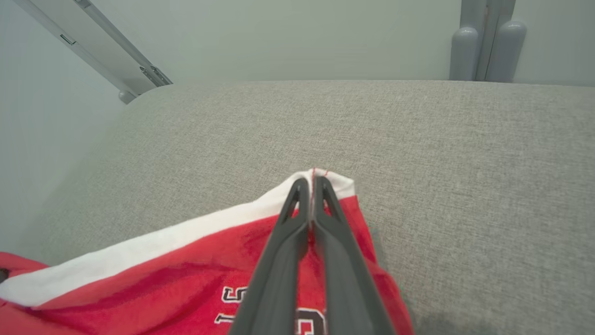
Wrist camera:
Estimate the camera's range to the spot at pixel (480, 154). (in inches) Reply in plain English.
Along the camera's viewing axis, the spot at pixel (480, 154) is 6.3 inches out.

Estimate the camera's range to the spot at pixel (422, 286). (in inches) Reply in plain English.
Along the camera's viewing axis, the spot at pixel (422, 286) is 5.1 inches out.

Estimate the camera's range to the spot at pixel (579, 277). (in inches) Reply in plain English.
Along the camera's viewing axis, the spot at pixel (579, 277) is 4.2 inches out.

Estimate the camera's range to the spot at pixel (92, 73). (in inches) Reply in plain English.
Along the camera's viewing axis, the spot at pixel (92, 73) is 30.8 inches out.

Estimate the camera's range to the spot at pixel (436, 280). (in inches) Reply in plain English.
Along the camera's viewing axis, the spot at pixel (436, 280) is 5.0 inches out.

